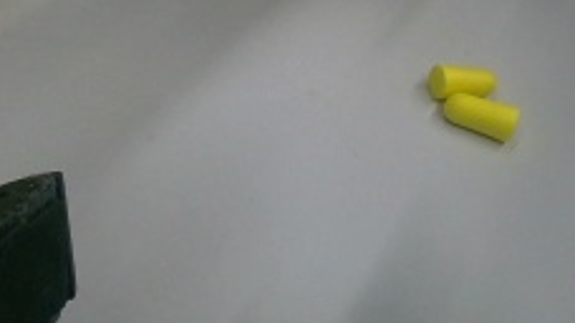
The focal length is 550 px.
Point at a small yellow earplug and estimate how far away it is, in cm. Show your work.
Position in the image: (490, 117)
Opposite edges: (448, 104), (515, 126)
Span in the image = √((515 - 448)² + (126 - 104)²) = 71 px
Actual span ≈ 2.4 cm
Depth = focal length × actual span / span in the image = 550 × 2.4 / 71 = 18.6 cm
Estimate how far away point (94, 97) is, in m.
0.187
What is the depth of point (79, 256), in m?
0.150
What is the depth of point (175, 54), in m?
0.204
